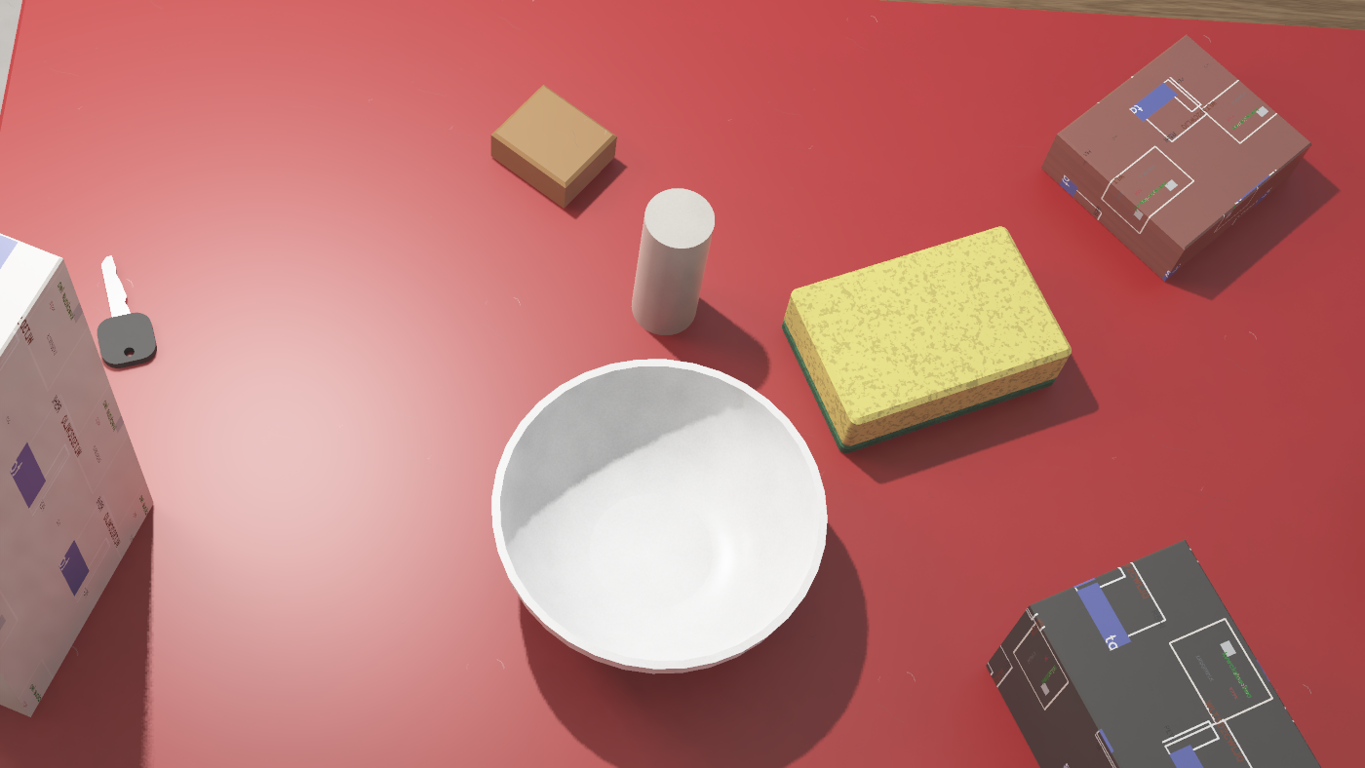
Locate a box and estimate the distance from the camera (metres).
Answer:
(1175, 156), 0.817 metres

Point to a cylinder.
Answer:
(672, 260)

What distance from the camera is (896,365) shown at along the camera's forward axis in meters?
0.755

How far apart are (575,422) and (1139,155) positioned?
0.271 meters

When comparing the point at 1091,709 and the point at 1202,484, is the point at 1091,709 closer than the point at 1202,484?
Yes

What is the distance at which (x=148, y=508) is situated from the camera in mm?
727

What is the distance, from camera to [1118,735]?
0.655m

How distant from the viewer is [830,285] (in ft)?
2.523

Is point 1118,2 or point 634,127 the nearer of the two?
point 634,127

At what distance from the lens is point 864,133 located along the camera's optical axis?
2.757 ft

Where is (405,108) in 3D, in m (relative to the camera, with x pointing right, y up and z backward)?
(-0.118, 0.117, -0.823)

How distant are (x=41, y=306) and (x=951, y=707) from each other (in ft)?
1.179

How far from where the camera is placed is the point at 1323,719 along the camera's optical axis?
0.737 m

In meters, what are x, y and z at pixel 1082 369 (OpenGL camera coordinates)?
(0.165, 0.006, -0.797)

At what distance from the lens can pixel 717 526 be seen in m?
0.744

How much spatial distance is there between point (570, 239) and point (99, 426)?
0.227 meters

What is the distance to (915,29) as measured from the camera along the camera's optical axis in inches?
34.20

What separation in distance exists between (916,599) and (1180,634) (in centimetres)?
10.9

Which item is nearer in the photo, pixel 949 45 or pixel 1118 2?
pixel 949 45
